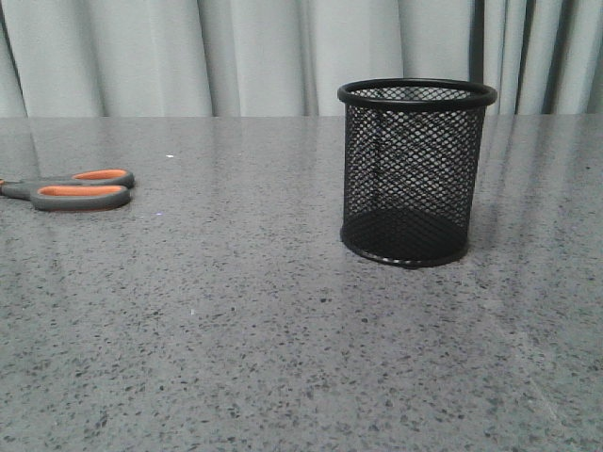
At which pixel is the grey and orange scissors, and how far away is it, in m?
(95, 189), 0.374 m
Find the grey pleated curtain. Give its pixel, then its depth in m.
(58, 57), 0.637 m
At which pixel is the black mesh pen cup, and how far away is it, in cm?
(412, 166), 24.9 cm
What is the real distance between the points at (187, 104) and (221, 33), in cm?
11.6
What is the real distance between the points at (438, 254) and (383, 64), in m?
0.440
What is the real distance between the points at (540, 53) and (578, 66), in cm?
5.6
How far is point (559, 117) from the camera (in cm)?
69.3
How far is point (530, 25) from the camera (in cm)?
65.9
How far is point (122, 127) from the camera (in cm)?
71.5
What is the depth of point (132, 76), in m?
0.691
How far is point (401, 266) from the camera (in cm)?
27.1
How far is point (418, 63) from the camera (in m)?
0.692
